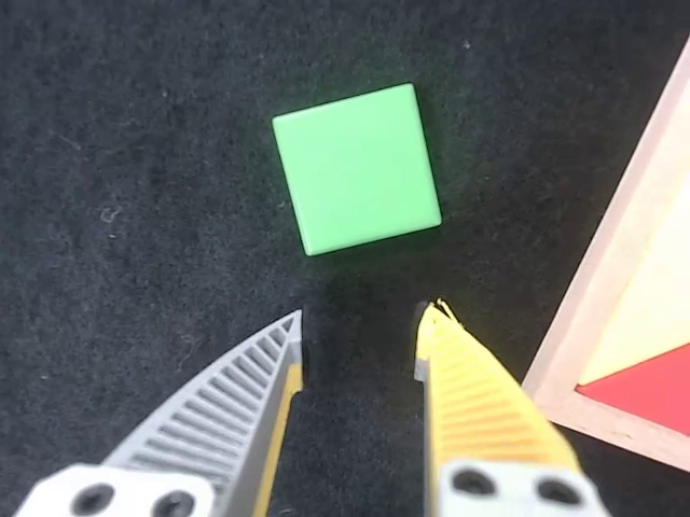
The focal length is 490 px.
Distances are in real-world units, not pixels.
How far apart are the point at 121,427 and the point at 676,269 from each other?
16.0cm

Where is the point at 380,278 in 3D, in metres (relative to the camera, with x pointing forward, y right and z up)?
(0.135, 0.013, -0.007)

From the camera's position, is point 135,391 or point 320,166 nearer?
point 320,166

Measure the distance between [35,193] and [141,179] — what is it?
29mm

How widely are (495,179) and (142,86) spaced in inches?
3.71

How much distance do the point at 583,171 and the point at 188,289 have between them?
111 mm

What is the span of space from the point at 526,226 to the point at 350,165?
51mm

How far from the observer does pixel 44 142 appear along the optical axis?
128 mm

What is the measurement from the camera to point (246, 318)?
137mm

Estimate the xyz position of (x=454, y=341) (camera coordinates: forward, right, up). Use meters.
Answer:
(0.112, 0.028, -0.021)

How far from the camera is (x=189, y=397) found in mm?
94

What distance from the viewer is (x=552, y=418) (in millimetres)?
136

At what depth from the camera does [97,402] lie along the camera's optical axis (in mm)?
141

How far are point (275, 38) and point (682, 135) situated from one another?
0.106 meters

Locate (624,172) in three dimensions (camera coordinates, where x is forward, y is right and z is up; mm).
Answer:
(130, 77, 21)

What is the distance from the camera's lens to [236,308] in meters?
0.136

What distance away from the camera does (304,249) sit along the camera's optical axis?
0.437 ft

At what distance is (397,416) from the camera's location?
5.60 inches

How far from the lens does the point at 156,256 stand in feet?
0.438
